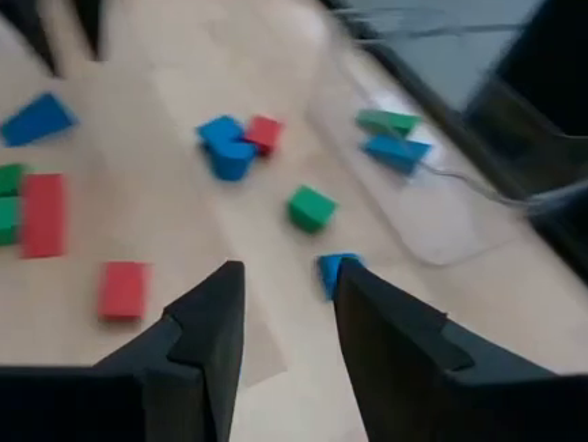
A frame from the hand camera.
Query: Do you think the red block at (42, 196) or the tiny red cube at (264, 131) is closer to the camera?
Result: red block
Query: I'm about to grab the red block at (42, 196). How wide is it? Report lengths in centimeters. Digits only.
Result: 3.0
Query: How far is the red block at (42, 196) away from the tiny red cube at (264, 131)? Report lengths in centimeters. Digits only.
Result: 20.6
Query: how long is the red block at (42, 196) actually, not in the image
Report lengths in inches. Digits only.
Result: 2.5
